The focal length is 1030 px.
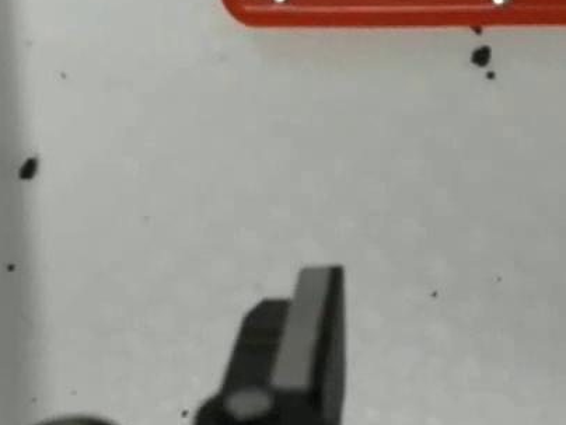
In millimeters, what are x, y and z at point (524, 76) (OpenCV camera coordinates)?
(56, -32, 235)

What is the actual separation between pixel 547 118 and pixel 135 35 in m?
0.107

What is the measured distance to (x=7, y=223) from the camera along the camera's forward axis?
0.296 meters

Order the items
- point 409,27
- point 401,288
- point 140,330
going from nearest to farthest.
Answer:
point 409,27, point 401,288, point 140,330

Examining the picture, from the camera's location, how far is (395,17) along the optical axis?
0.232 m

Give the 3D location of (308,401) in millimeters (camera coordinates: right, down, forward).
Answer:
(3, 22, 121)

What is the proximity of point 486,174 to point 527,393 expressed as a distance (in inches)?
2.26

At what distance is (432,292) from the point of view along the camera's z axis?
0.258 m

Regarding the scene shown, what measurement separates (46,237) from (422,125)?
11.3 centimetres

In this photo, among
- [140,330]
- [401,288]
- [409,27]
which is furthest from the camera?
[140,330]

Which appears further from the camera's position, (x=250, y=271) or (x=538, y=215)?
(x=250, y=271)

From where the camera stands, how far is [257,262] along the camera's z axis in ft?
0.901

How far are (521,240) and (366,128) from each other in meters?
0.047

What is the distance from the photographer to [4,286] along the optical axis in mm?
301

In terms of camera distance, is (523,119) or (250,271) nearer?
(523,119)

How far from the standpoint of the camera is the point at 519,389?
0.256 metres

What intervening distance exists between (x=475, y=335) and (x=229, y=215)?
0.235 feet

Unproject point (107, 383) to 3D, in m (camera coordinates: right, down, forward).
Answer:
(-0.049, 0.049, 0.304)

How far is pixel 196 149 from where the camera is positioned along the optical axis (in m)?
0.272

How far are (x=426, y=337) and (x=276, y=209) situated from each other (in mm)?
51

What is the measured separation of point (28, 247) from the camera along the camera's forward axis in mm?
299

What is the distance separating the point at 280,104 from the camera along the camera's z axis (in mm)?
260
